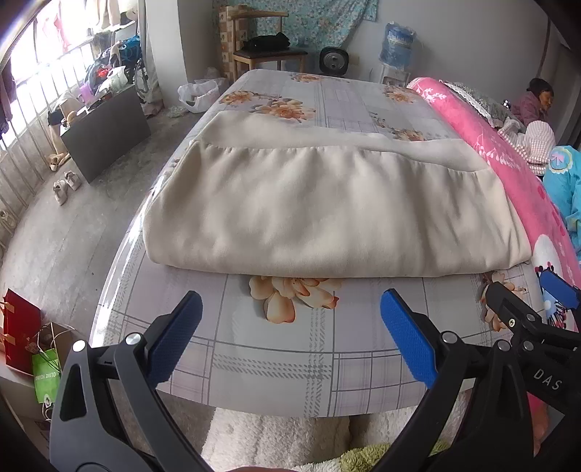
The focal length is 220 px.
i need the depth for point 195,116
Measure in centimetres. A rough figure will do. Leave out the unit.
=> 129
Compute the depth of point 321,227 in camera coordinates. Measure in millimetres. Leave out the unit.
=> 199
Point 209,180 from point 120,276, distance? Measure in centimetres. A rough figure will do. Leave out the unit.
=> 15
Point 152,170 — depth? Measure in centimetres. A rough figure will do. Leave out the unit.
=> 98
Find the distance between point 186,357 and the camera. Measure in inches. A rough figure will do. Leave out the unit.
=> 6
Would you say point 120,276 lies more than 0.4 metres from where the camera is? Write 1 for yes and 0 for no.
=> 0
